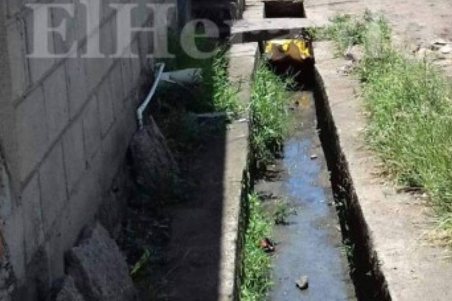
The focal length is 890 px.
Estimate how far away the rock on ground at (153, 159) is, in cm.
481.2
